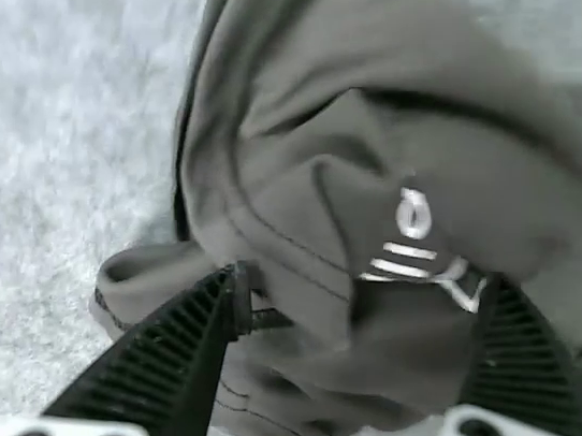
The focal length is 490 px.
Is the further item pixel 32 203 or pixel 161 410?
pixel 32 203

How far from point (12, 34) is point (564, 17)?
173mm

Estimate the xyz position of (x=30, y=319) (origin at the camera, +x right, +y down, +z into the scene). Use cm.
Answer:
(-9.2, 3.6, 17.2)

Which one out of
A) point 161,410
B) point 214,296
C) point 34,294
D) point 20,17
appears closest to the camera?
point 161,410

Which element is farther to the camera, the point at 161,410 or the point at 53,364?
the point at 53,364

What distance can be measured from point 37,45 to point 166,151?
0.05 meters

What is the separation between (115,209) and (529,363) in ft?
0.42

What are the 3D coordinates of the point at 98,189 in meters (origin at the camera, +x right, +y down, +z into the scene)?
(-0.064, -0.009, 0.160)

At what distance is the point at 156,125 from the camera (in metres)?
0.15

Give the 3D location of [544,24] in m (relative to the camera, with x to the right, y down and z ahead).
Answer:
(0.081, -0.062, 0.159)

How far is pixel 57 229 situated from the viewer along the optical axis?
163 millimetres

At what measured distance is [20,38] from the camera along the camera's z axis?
143 mm

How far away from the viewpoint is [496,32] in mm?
158

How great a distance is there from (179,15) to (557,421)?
137 millimetres

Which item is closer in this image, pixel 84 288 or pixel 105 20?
pixel 105 20

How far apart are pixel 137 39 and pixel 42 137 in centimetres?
4.4

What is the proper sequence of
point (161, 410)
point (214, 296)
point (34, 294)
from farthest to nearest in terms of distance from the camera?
point (34, 294), point (214, 296), point (161, 410)

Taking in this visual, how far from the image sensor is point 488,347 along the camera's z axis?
0.10 m

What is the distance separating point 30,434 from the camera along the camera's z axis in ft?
0.24

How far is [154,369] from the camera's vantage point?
93mm

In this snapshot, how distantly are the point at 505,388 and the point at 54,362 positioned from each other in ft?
0.51

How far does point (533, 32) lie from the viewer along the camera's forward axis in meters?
0.16

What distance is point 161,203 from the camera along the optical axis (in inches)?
6.44
